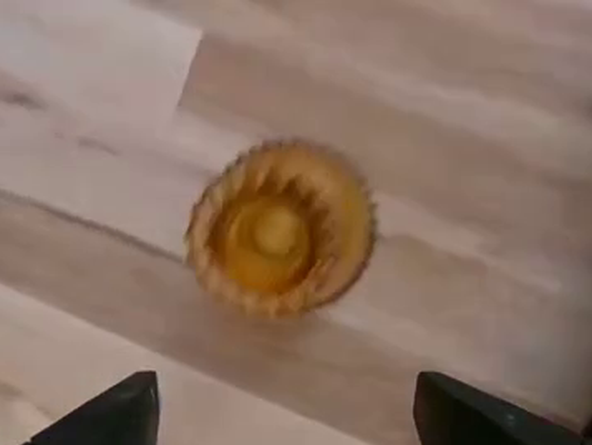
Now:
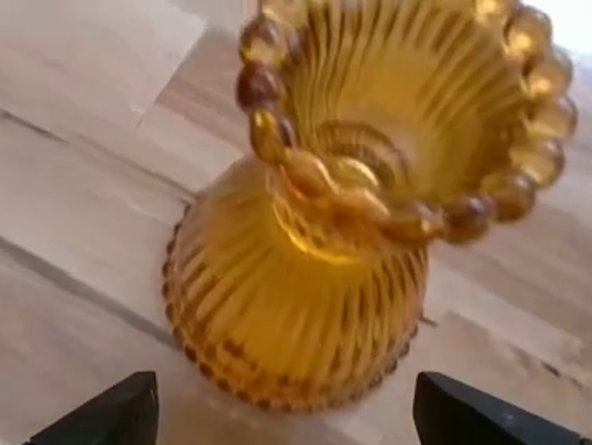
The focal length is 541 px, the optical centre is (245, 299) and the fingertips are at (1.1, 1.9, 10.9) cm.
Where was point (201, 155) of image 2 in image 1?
[211, 145]
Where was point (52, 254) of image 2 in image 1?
[130, 228]
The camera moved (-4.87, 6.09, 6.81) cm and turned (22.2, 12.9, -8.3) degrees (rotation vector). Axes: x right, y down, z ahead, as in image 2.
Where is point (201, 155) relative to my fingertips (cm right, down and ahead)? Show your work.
In image 1: (211, 145)
Lens distortion: small
Corrected for the turn = (211, 145) rotated by (-22.2, -12.9, 8.3) degrees = (95, 345)
Parallax in y = 345 - 155 = 190 px
Pixels from centre = 345 - 299 = 46 px
Depth = (focal length * move down - pixels from centre * move ahead) / parallax = (541 * 6.09 - 46 * 6.81) / 190 = (3294.69 - 313.26) / 190 = 2981.43 / 190 = 15.7 cm
Right of the camera = (x - centre x) * depth / focal length = (201 - 245) * 15.7 / 541 = -1.3 cm
Down from the camera = (y - centre y) * depth / focal length = (155 - 299) * 15.7 / 541 = -4.2 cm
Offset = (right, down, depth) - fingertips = (-1.3, -4.2, 15.7) - (1.1, 1.9, 10.9) = (-2.4, -6.1, 4.8) cm
Is that point where the fingertips would close? no
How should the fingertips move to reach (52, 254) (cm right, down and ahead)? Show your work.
In image 1: (130, 228)
Lens distortion: small
Corrected for the turn = (130, 228) rotated by (-22.2, -12.9, 8.3) degrees = (-14, 417)
Parallax in y = 417 - 254 = 163 px
Pixels from centre = 417 - 299 = 118 px
Depth = (focal length * move down - pixels from centre * move ahead) / parallax = (541 * 6.09 - 118 * 6.81) / 163 = (3294.69 - 803.58) / 163 = 2491.11 / 163 = 15.3 cm
Right of the camera = (x - centre x) * depth / focal length = (52 - 245) * 15.3 / 541 = -5.5 cm
Down from the camera = (y - centre y) * depth / focal length = (254 - 299) * 15.3 / 541 = -1.3 cm
Offset = (right, down, depth) - fingertips = (-5.5, -1.3, 15.3) - (1.1, 1.9, 10.9) = (-6.6, -3.2, 4.4) cm
Is that point where the fingertips would close? no
